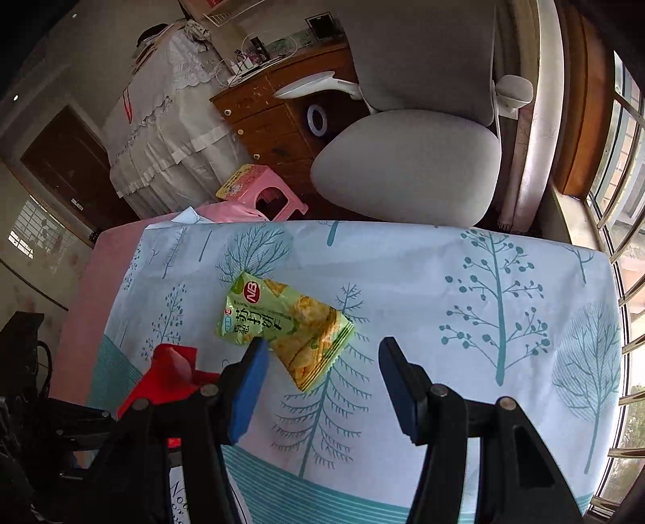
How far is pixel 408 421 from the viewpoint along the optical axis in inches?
2.83

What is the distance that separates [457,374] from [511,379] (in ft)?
0.125

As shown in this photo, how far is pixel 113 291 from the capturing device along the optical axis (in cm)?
67.3

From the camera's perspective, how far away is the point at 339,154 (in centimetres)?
59.4

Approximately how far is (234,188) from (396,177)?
2.709 feet

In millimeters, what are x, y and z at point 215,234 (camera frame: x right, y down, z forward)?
(-134, -53, 280)

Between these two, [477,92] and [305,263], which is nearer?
[305,263]

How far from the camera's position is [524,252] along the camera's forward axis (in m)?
0.139

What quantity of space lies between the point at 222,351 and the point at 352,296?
123 mm

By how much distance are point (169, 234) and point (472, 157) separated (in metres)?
0.627

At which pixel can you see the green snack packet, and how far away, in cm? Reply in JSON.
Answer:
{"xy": [281, 323], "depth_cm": 17.1}

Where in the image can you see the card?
(169, 375)

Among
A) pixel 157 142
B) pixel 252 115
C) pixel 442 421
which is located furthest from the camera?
pixel 157 142

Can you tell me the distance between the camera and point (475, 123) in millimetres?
477

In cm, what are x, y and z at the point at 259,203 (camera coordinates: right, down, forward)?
(-31.8, -36.6, 115.0)

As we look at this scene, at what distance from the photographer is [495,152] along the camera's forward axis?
0.434 m

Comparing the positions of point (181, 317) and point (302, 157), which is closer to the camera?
point (181, 317)

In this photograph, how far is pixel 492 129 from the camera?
18.03 inches

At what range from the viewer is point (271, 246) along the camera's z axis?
23.4cm
